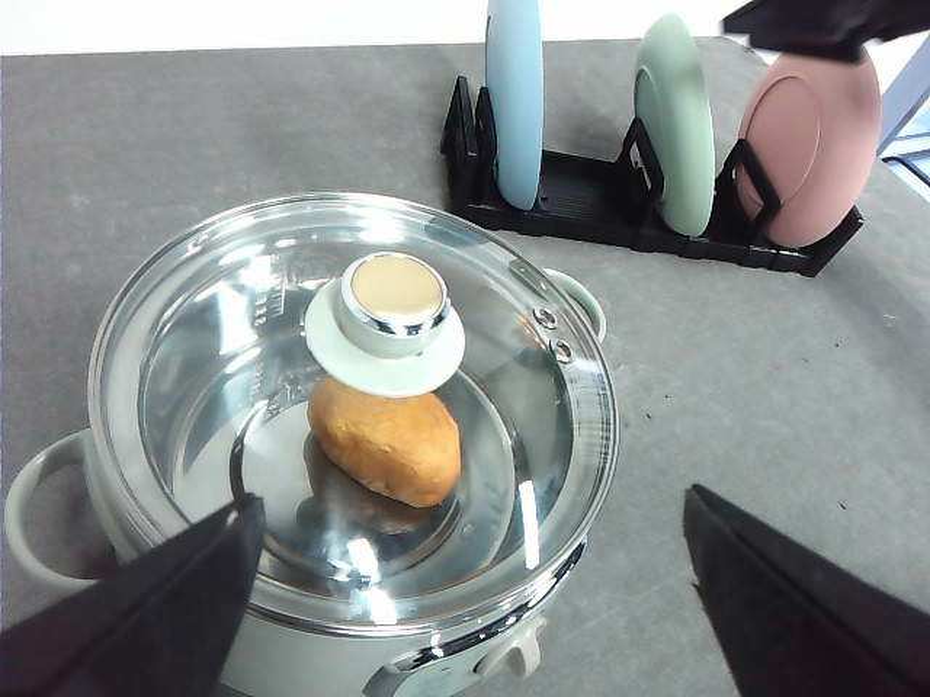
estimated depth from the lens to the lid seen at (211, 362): 35.7 centimetres
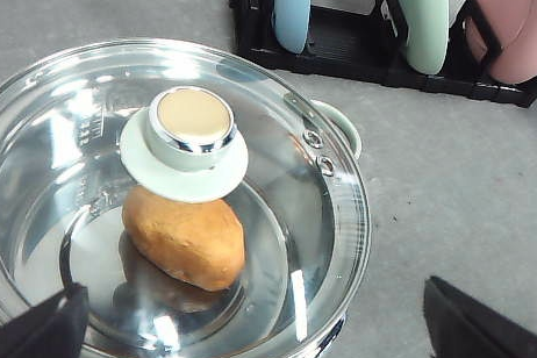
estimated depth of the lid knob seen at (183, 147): 26.5 centimetres
